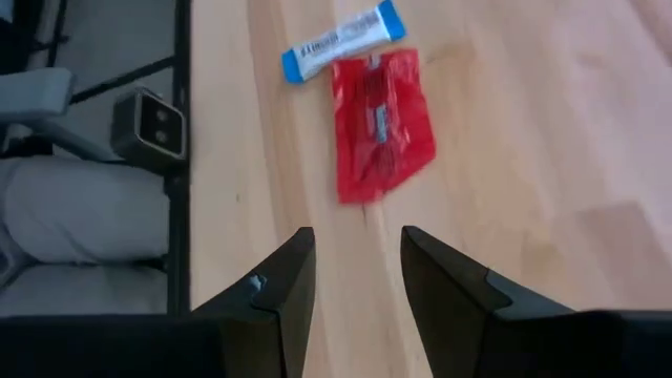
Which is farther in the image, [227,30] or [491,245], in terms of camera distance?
[227,30]

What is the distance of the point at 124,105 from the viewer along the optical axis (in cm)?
24.4

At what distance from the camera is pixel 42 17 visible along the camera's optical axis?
2.248 m

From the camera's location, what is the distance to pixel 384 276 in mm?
202

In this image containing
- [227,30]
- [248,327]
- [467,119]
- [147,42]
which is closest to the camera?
[248,327]

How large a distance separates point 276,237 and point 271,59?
150 mm

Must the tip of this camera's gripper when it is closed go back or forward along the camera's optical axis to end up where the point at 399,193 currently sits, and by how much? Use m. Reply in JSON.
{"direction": "forward", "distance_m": 0.104}

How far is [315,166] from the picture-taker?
0.239 meters

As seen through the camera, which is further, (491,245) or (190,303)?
(190,303)

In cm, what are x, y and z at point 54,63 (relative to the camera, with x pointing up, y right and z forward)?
(75.2, -170.5, 206.2)

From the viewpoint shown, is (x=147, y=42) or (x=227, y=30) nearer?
(x=227, y=30)

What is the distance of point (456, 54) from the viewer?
0.755ft

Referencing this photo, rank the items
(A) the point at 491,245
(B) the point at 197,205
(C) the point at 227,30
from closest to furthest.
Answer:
(A) the point at 491,245, (B) the point at 197,205, (C) the point at 227,30

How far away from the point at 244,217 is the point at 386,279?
110mm

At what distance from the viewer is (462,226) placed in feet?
0.643

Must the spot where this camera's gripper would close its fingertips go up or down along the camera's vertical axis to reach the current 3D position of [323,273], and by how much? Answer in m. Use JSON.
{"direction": "down", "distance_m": 0.035}

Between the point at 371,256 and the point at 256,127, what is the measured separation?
0.441 ft

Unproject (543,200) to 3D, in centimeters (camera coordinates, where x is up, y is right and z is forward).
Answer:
(-0.7, 11.4, 18.6)

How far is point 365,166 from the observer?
22.0 centimetres

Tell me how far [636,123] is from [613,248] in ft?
0.230

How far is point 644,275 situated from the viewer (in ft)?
0.533

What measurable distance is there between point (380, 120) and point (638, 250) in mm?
152

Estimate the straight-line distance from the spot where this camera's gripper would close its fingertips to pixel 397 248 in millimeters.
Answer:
101

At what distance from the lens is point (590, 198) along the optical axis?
0.179 meters

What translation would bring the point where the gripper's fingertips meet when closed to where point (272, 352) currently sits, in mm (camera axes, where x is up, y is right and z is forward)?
(-7, -20, -55)

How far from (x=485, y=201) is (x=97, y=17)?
8.634 feet

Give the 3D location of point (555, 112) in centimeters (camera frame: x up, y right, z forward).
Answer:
(4.3, 12.9, 19.8)
